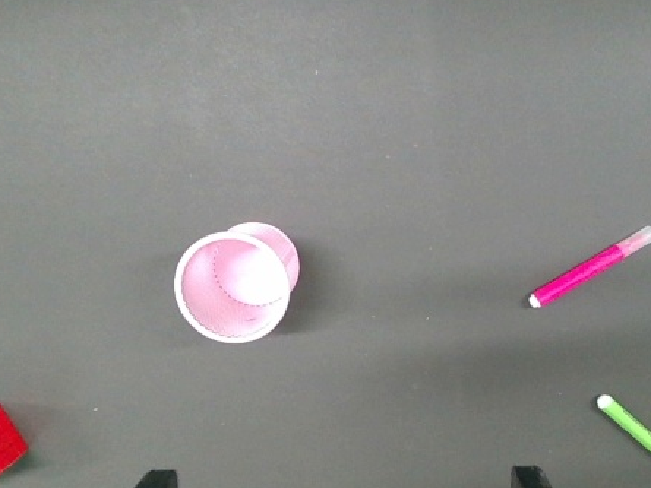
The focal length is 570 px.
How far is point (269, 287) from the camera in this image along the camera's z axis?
0.55 meters

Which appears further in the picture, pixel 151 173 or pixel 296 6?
pixel 151 173

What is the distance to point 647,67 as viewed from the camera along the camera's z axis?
19.41 inches

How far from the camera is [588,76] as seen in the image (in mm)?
498

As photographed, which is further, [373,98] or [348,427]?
[348,427]

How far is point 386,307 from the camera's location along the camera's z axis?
546mm

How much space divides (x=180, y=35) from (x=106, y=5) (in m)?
0.07

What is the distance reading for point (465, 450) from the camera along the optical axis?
1.848ft

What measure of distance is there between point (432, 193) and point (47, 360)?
412 millimetres

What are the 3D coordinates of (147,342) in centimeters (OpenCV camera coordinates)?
(-17.5, 9.8, 57.2)

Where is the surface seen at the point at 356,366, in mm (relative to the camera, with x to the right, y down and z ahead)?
(31, 122, 558)

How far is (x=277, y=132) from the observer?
529mm

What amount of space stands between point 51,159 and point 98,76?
0.09m

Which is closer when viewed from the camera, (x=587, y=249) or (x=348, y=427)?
(x=587, y=249)

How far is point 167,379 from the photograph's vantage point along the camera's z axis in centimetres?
57.6

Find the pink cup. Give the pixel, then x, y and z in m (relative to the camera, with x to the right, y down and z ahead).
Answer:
[236, 285], at (-0.083, 0.040, 0.547)

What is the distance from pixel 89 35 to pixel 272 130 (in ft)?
0.57

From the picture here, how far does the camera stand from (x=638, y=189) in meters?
0.51
